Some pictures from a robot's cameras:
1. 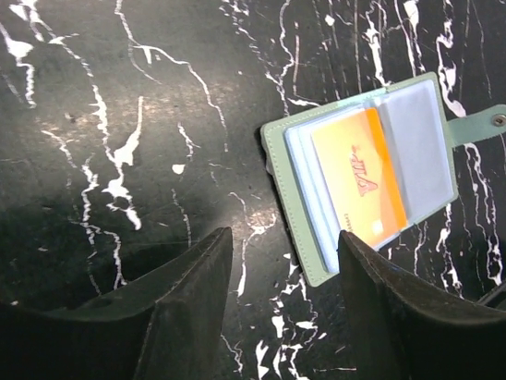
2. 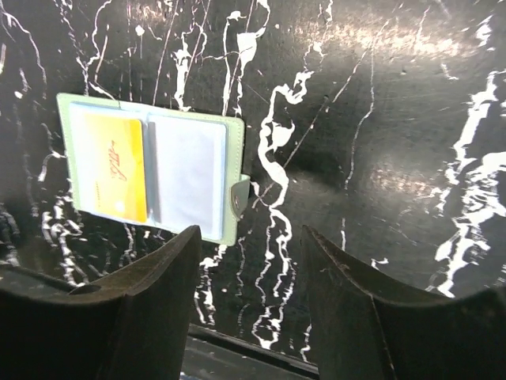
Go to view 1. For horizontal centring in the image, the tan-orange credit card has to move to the left.
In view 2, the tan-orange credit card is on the left.
